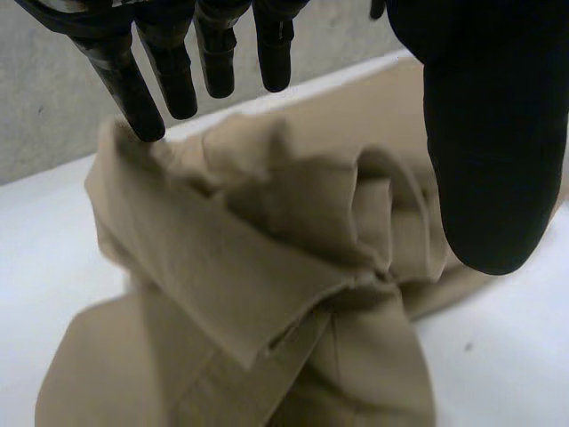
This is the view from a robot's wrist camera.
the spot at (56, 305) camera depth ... 0.281 m
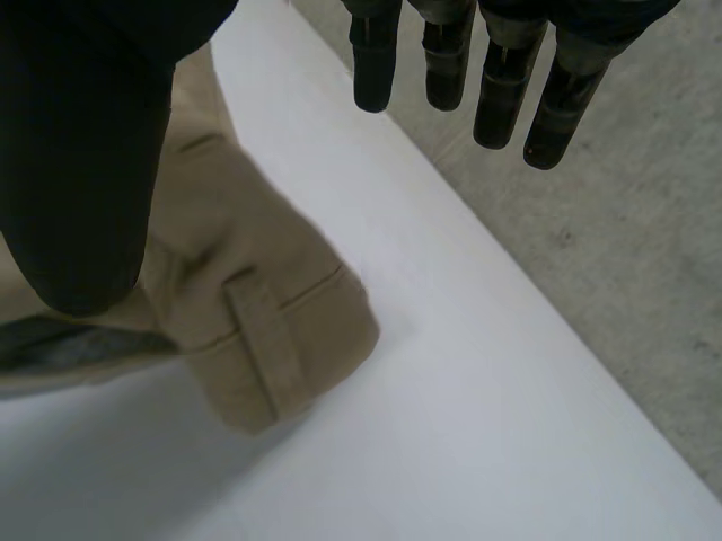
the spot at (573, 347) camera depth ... 0.563 m
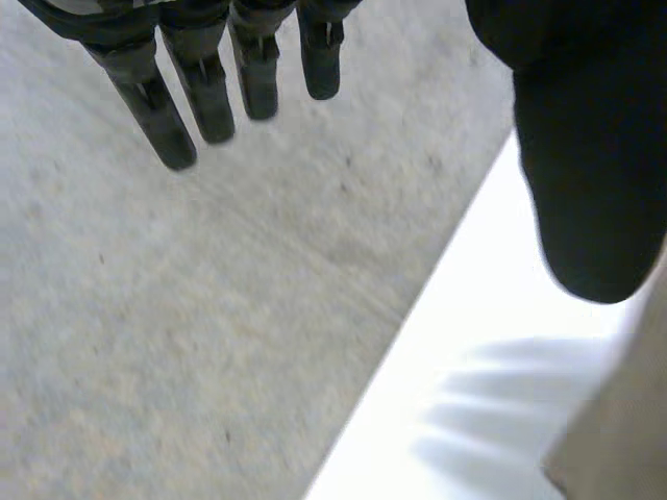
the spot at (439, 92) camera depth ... 0.598 m
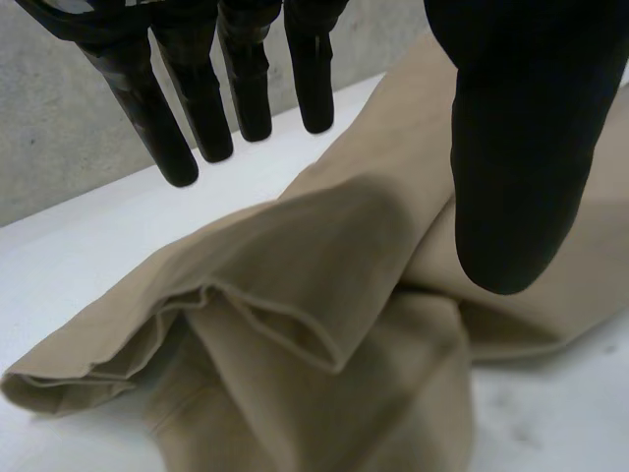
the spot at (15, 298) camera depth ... 0.356 m
